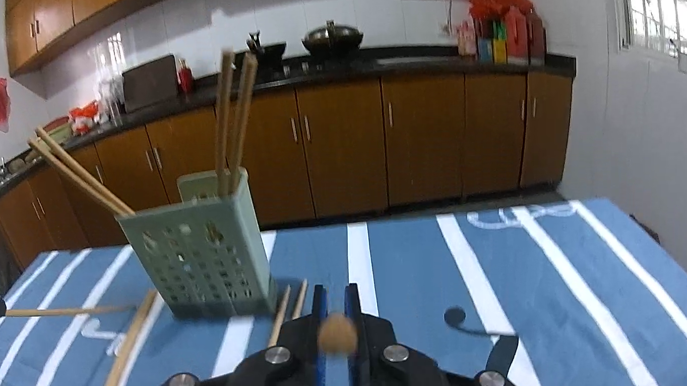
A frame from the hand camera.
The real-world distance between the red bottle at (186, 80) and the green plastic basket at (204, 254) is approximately 70.8 inches.
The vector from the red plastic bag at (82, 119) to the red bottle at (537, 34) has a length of 118.4 inches.
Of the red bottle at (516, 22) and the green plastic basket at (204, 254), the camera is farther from the red bottle.
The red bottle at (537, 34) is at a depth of 51.7 inches.
